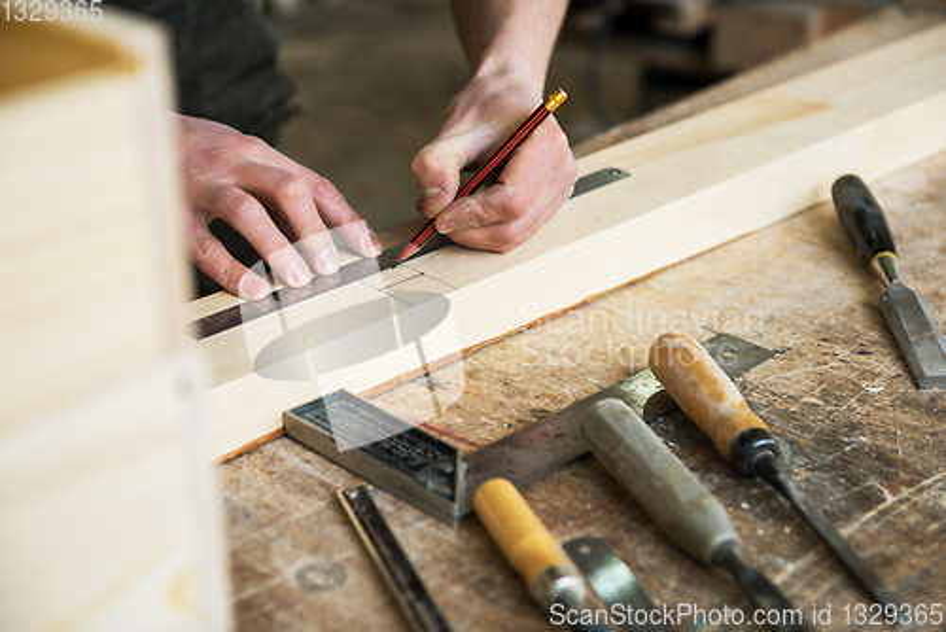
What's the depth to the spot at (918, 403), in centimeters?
Approx. 71.9 centimetres

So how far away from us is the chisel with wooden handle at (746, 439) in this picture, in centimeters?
Approx. 65.1 centimetres

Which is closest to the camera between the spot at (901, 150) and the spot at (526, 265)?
The spot at (526, 265)

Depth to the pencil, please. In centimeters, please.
Approx. 81.4 centimetres

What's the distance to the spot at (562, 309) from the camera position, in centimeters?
Approx. 82.0 centimetres

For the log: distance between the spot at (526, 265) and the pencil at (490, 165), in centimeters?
Approx. 7.5 centimetres

